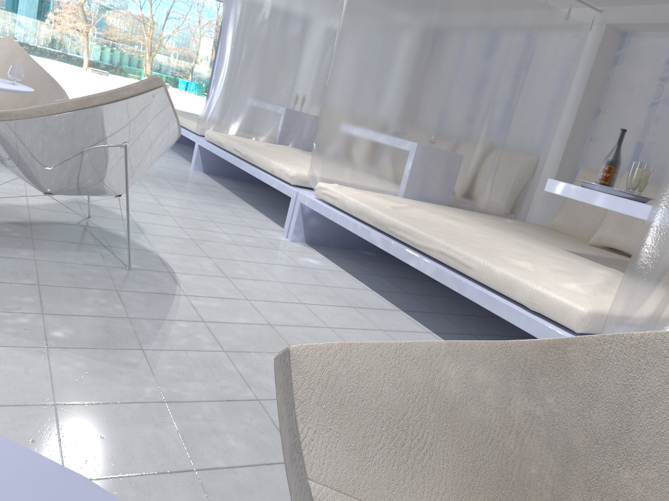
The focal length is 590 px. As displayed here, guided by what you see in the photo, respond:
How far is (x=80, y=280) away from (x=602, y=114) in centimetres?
383

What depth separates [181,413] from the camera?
1.44m

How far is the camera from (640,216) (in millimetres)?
2545

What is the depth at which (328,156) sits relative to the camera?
3.60 meters

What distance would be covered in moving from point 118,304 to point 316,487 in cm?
148

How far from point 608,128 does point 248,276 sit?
10.1ft

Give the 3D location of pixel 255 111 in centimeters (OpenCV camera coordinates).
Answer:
(-74, -131, 559)

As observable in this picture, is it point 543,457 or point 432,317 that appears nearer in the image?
point 543,457

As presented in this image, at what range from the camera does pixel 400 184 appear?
3.88 metres

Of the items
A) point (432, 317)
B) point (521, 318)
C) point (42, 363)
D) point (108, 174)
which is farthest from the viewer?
point (432, 317)

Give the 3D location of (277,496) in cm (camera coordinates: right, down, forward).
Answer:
(-12, 51, 123)

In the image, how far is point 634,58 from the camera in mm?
4217

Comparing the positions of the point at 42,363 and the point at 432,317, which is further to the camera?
the point at 432,317

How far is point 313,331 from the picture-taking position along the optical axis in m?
2.21

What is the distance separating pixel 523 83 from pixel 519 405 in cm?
367

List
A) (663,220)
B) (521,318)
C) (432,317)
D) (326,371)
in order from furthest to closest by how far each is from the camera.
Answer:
(432,317), (521,318), (663,220), (326,371)

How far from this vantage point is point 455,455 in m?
0.82

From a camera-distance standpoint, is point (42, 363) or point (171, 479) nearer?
point (171, 479)

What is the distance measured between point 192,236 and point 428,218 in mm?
1229

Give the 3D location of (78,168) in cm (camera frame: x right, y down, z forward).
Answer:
(-99, -32, 230)

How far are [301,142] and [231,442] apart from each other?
479 centimetres

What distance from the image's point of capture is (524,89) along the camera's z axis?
4.15 meters

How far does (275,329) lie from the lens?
2.12m
